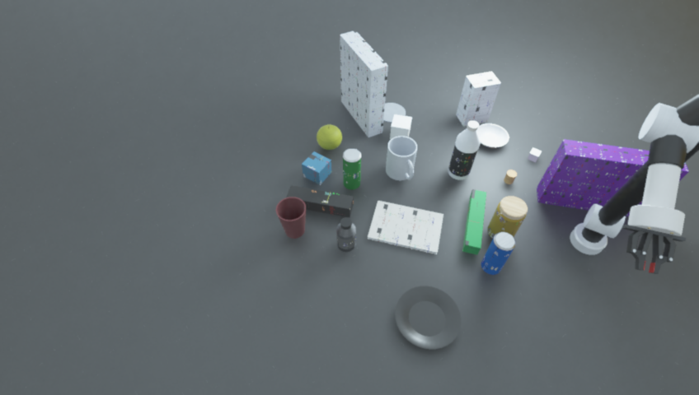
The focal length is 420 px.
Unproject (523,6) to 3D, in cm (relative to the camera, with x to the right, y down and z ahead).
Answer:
(82.6, -90.4, 196.9)

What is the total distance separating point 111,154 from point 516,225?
4.200ft

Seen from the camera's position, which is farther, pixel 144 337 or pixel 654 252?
pixel 144 337

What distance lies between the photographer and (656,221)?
0.670 m

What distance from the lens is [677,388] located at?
93.0 centimetres

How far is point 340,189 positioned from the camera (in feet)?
4.216

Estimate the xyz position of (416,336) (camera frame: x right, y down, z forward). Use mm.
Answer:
(161, 334, 993)

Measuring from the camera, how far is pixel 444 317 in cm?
102.9

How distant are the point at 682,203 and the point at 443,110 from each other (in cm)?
78.7

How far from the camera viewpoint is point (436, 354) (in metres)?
0.978

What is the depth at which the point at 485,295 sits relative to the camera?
1.068 meters

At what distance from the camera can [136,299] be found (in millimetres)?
1063

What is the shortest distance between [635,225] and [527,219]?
0.523m

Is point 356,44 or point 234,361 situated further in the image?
point 356,44

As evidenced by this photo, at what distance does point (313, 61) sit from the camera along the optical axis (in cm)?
170.2

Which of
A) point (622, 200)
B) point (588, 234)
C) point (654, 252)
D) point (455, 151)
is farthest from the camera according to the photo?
point (455, 151)

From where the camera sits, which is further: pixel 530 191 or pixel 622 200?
pixel 530 191

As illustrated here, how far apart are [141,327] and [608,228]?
119.4cm

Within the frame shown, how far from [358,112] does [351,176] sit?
0.300 meters

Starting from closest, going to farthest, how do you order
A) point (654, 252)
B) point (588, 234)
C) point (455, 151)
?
point (654, 252) < point (588, 234) < point (455, 151)

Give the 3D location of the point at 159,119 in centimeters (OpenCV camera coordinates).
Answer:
(-67.9, -27.8, 148.5)

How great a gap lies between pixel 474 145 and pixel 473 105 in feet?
0.843

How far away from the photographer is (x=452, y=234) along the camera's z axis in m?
1.184
